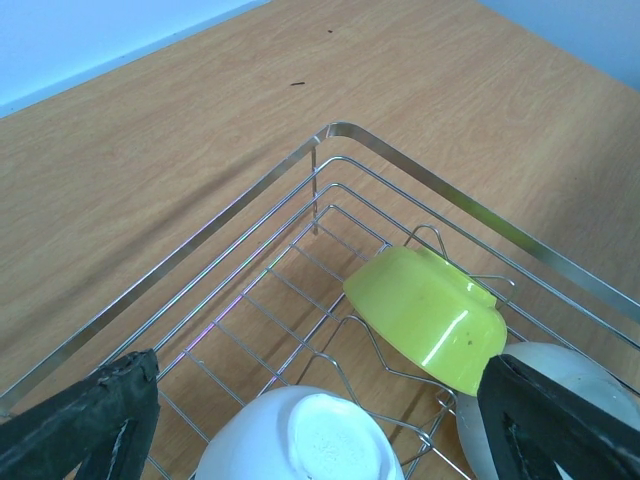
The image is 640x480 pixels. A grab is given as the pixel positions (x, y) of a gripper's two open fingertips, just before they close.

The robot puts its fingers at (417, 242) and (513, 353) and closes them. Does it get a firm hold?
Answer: Yes

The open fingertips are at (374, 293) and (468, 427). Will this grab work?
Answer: No

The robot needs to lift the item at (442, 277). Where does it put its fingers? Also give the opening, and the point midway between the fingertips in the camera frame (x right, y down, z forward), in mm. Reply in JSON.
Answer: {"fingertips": [[372, 361], [465, 272]], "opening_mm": 90, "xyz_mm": [65, 47, 242]}

